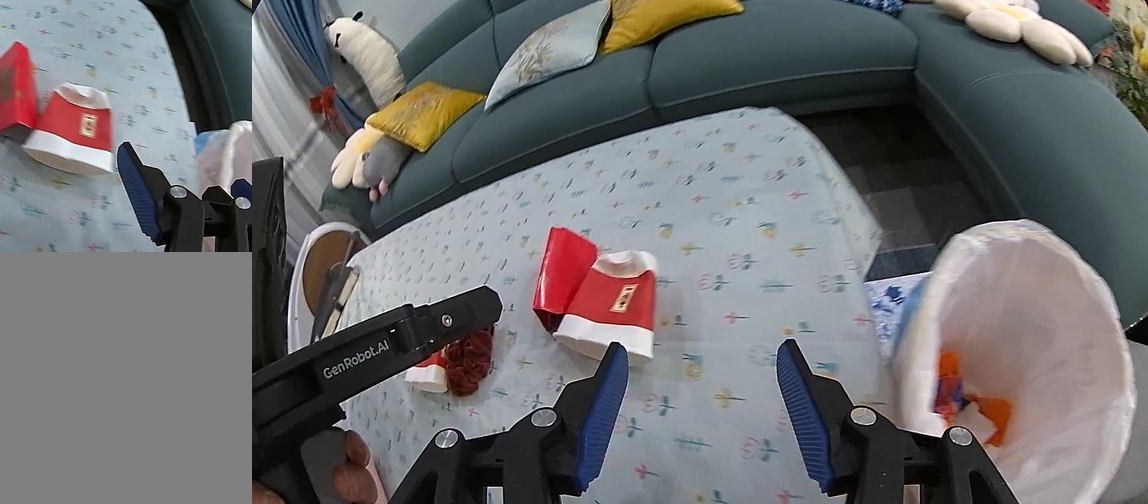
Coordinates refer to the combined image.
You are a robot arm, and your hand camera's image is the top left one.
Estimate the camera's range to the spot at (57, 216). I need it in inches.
8.6
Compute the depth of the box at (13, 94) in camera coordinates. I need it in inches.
7.7
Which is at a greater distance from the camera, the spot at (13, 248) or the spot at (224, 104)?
spot at (224, 104)
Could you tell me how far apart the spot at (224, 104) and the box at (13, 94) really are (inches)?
26.7
